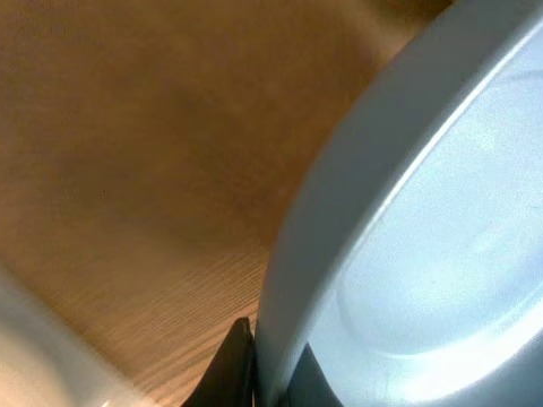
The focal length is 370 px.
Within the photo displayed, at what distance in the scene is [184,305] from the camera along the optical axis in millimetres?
249

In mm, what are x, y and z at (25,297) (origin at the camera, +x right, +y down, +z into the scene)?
(-165, 63, 237)

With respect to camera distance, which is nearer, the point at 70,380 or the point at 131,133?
the point at 131,133

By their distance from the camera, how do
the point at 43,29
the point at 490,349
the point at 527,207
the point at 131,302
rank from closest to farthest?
the point at 527,207 → the point at 490,349 → the point at 43,29 → the point at 131,302

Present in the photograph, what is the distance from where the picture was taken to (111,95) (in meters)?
0.21

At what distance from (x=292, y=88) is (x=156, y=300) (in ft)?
0.54

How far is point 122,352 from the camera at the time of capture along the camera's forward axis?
0.26 metres

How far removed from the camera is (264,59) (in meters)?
0.21

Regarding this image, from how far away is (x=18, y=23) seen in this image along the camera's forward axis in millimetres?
192

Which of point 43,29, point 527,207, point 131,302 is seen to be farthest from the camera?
point 131,302

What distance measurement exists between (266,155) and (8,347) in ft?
0.73

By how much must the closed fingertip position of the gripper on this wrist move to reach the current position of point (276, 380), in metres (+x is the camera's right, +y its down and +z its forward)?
(0.005, -0.005, -0.033)

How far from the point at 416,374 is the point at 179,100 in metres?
0.18

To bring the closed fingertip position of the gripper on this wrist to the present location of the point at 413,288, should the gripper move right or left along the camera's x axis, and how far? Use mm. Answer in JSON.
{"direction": "right", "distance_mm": 52}

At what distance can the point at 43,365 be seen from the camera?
25.3 centimetres

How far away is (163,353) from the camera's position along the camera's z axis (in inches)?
10.19

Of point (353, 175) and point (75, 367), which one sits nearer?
point (353, 175)

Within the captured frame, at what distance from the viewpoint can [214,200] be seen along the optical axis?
0.754 feet

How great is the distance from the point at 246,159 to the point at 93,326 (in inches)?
6.17

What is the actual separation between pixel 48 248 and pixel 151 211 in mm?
72

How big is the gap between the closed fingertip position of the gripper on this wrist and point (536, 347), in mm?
129

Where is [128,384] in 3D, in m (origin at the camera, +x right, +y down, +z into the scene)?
(-0.105, 0.133, 0.264)

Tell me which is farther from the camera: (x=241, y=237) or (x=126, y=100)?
(x=241, y=237)

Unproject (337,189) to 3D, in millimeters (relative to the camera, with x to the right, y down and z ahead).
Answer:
(12, -3, 67)

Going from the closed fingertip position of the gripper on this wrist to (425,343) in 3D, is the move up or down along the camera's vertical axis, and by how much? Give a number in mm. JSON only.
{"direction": "down", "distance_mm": 18}

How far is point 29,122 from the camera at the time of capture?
20.7 centimetres

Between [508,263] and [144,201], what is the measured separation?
0.19 m
